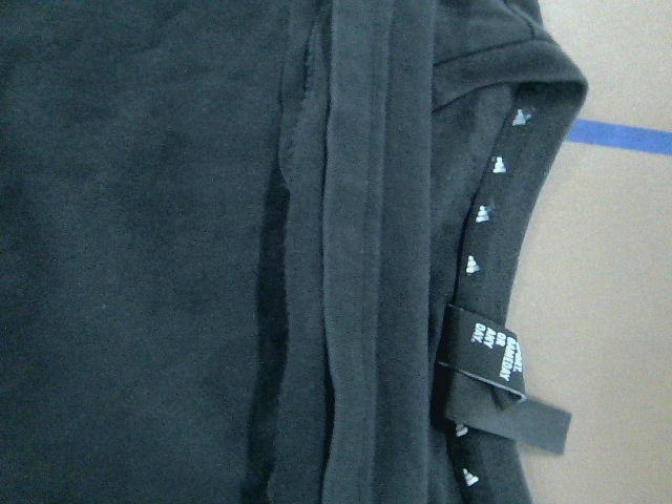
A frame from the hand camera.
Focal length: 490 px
What's the distance to the spot at pixel column 344, row 104 from the camera position in millimeters?
Answer: About 154 millimeters.
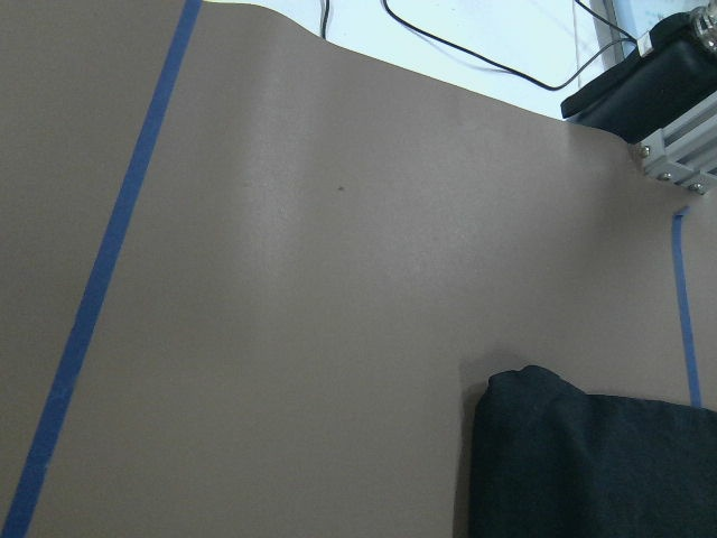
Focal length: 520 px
What's the distance to the spot at pixel column 673, row 87 from the camera position in millimeters?
Answer: About 401 millimeters.
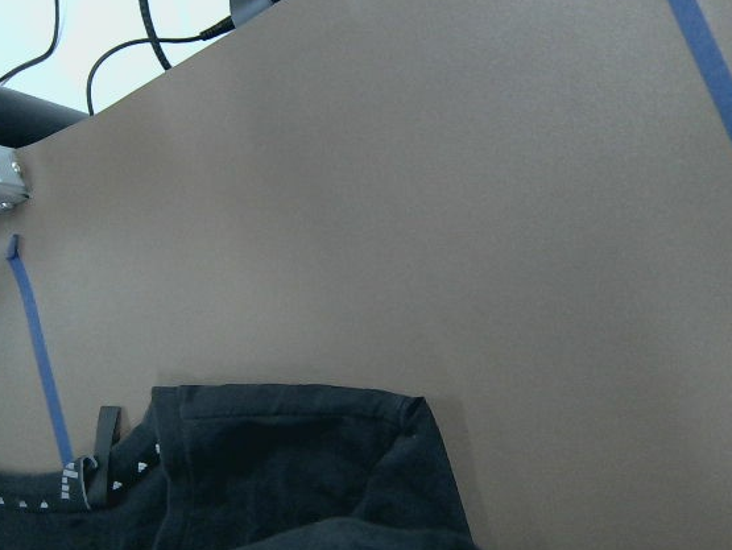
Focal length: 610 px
What's the distance to the spot at pixel column 127, row 243 from the camera position in millimeters?
Answer: About 363 millimeters.
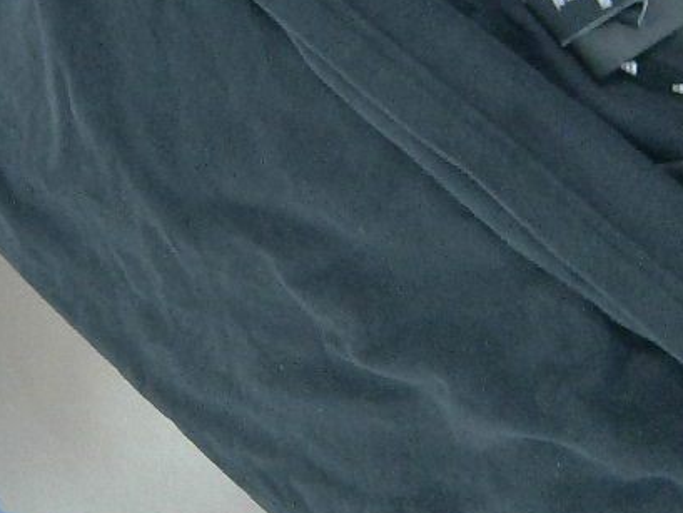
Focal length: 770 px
What's the distance to the spot at pixel column 496, row 224 from the camera position in millimeters?
Answer: About 298 millimeters.
